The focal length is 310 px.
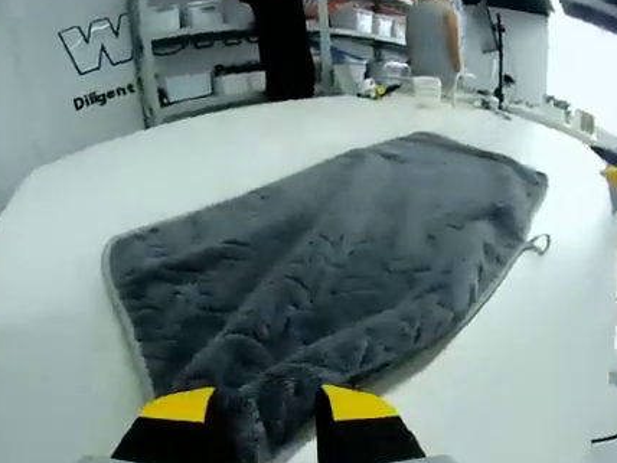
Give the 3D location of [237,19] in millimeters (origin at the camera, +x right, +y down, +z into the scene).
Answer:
(-490, -1699, 1955)

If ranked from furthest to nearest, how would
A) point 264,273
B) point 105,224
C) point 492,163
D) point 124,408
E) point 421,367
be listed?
1. point 492,163
2. point 105,224
3. point 264,273
4. point 421,367
5. point 124,408

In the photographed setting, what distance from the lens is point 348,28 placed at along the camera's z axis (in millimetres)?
2597

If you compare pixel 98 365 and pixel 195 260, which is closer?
pixel 98 365

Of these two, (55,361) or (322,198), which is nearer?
(55,361)

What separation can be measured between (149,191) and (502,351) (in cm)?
47.0

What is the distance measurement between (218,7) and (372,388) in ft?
8.243

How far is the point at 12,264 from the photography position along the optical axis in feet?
0.820

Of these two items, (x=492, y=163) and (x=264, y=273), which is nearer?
(x=264, y=273)

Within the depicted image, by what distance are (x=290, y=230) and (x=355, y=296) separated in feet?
0.334

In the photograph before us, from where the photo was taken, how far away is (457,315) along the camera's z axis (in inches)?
7.67

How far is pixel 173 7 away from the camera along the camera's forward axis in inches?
63.26

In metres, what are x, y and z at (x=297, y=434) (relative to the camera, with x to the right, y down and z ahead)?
(-0.002, 0.102, 0.129)

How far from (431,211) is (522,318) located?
153 mm

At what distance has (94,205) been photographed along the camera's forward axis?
383mm

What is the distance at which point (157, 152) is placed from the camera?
60.7cm

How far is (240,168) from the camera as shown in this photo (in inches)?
18.61

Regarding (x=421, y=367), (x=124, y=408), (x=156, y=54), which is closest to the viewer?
(x=124, y=408)

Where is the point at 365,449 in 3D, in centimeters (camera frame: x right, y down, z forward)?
(1.8, 5.9, 6.8)

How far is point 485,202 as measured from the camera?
33.7cm

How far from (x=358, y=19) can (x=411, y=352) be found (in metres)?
3.206

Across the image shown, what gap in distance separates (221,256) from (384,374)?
0.155 meters

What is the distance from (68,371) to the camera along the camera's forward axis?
0.480ft
